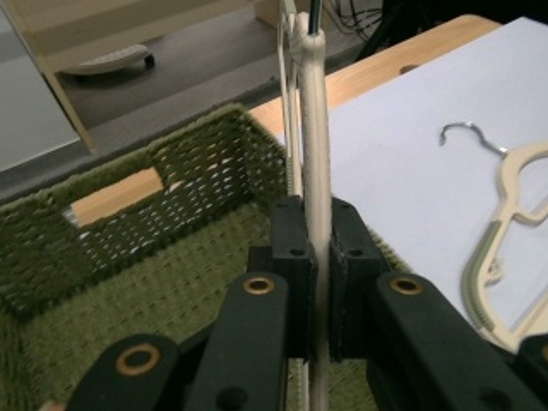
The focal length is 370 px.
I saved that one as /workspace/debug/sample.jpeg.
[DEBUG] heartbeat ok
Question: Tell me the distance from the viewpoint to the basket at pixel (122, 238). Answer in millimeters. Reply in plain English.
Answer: The camera is 351 mm from the basket at pixel (122, 238).

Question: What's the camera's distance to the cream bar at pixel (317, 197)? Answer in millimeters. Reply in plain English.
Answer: Approximately 82 mm.

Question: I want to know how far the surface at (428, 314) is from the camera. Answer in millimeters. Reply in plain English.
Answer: I'd estimate 62 mm.

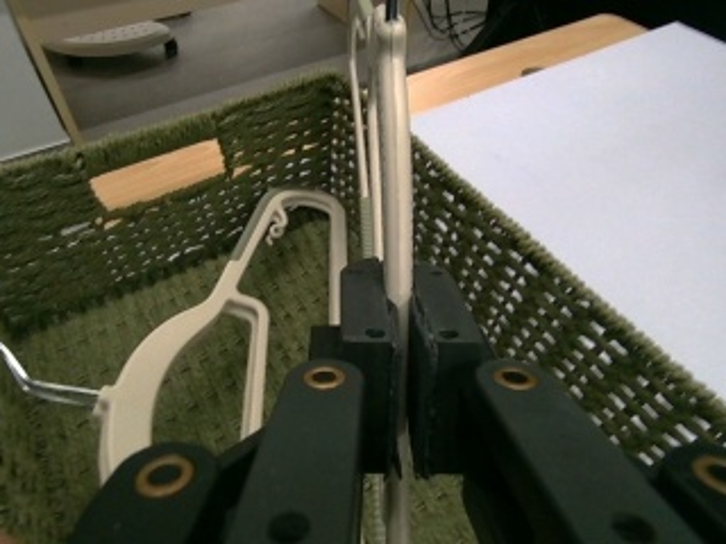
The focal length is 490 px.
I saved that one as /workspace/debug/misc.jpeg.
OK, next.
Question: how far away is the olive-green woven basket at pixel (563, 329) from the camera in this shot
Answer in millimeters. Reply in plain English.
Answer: About 247 mm from the camera.

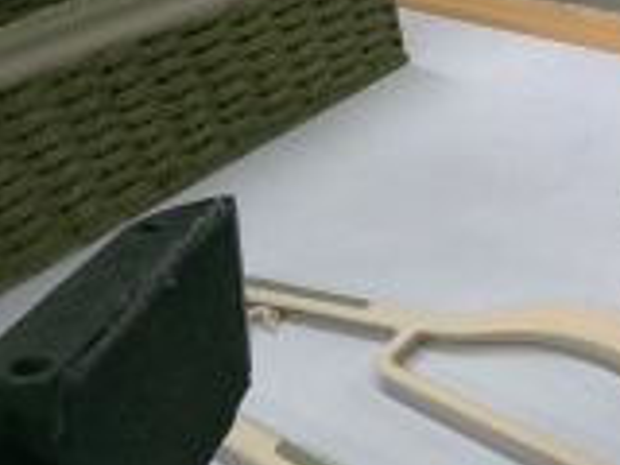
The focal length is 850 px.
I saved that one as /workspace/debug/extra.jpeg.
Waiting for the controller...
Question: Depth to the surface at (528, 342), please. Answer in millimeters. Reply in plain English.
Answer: Roughly 329 mm.

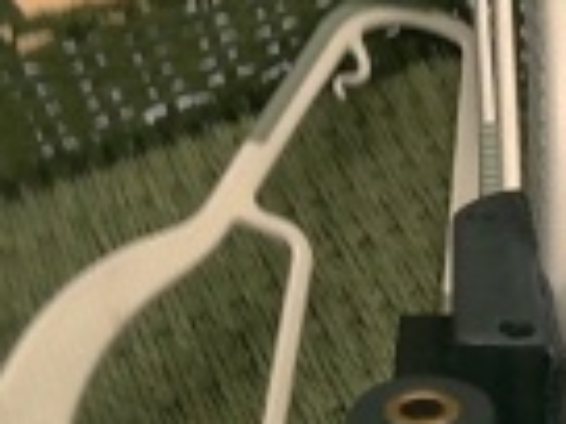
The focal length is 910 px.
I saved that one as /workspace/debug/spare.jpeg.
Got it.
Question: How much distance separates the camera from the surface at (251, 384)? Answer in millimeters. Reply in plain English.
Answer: Approximately 297 mm.

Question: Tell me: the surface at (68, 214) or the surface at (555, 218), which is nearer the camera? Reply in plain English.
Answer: That would be the surface at (555, 218).

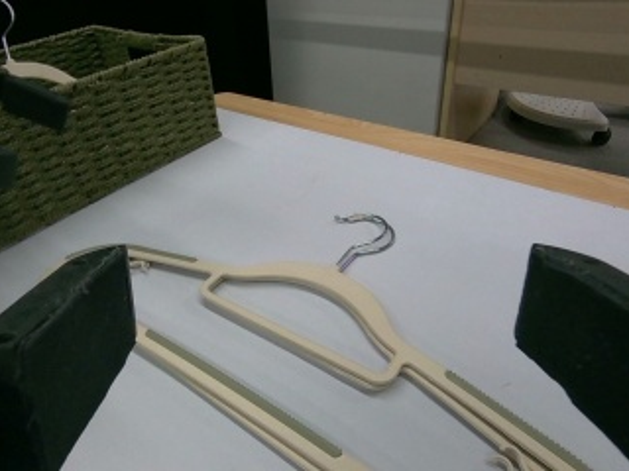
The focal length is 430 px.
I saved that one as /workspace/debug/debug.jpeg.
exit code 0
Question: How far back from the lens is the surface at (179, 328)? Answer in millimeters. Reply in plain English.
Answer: Approximately 295 mm.

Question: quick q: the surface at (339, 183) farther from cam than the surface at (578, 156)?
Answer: no

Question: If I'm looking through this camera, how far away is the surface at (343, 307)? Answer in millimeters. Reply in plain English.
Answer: I'd say 303 mm.

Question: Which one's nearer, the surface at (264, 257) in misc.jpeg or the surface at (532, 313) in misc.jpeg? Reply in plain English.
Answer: The surface at (532, 313) in misc.jpeg is the nearer one.

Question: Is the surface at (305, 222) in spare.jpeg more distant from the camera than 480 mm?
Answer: no

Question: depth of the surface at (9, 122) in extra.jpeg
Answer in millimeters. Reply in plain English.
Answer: About 439 mm.

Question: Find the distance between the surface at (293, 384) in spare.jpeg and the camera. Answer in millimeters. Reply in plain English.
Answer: Somewhere near 294 mm.

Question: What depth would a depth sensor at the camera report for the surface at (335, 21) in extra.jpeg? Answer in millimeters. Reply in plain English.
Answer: That's 526 mm.

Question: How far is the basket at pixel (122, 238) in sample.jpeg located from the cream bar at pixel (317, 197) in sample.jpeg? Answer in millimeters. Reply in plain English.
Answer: Just about 311 mm.

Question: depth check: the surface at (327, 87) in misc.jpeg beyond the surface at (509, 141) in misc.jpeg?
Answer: no

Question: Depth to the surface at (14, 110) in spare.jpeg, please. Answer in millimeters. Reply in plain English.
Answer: Approximately 337 mm.

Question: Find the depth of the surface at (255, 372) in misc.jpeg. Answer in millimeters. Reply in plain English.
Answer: Depth: 280 mm.

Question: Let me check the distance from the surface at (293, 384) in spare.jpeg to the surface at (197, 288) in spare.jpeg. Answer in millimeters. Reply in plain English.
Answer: They're about 51 mm apart.

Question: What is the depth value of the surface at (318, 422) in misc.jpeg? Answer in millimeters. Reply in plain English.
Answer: It's roughly 62 mm from the lens.

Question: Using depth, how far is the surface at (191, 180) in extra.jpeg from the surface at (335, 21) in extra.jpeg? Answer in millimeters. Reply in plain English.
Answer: Close to 130 mm.

